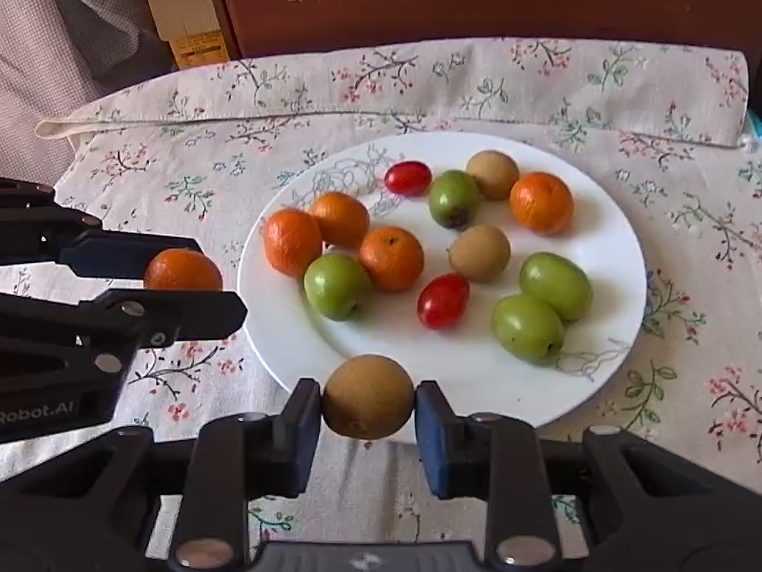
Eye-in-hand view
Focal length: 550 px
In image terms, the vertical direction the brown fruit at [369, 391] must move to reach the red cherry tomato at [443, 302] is up.
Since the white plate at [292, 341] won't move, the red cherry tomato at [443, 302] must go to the left in the image to meet it.
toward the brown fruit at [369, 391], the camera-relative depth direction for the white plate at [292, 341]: closer
